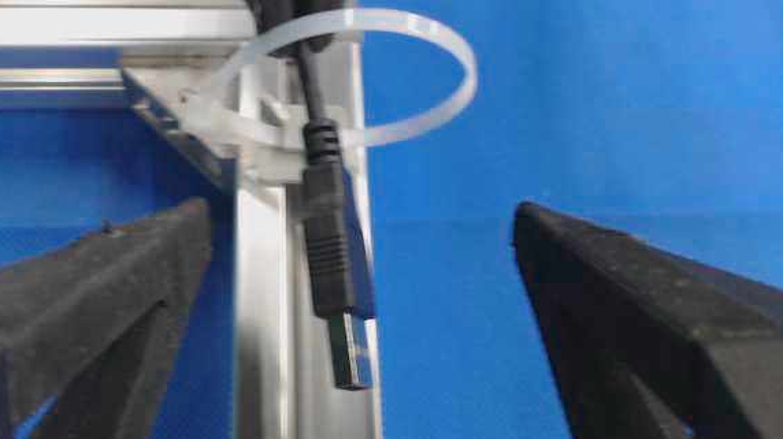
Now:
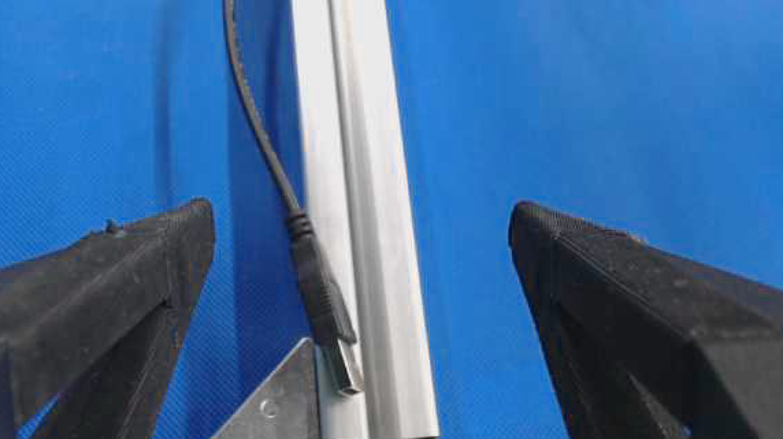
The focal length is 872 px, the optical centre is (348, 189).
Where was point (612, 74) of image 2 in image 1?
out of view
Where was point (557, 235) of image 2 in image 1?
on the gripper
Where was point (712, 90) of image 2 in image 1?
out of view
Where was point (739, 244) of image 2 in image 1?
out of view
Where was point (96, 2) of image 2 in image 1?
out of view
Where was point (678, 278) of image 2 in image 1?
on the gripper
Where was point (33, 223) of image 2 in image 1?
out of view
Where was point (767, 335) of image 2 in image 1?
on the gripper
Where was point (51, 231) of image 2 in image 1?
out of view
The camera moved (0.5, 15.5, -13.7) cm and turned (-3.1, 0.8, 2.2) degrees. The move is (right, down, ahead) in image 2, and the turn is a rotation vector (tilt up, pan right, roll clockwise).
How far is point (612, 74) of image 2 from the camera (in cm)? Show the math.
In image 1: out of view, so can't triangulate
Depth by eye ≈ 31.2 cm
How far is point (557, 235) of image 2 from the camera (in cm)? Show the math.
In image 1: it moves with the camera, so can't triangulate
Depth by eye ≈ 13.0 cm
